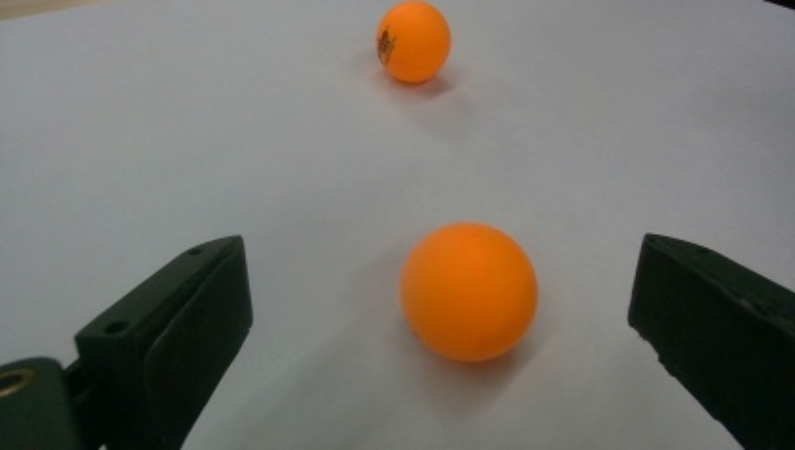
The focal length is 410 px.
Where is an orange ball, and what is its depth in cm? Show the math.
Position in the image: (467, 285)
Edges: (420, 243), (517, 340)
Apparent size = √((517 - 420)² + (340 - 243)²) = 137 px
Physical size ≈ 3.7 cm
Distance = focal length × physical size / apparent size = 410 × 3.7 / 137 = 11.1 cm
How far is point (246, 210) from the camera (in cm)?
16.3
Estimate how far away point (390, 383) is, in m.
0.124
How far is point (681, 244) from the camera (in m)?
0.075
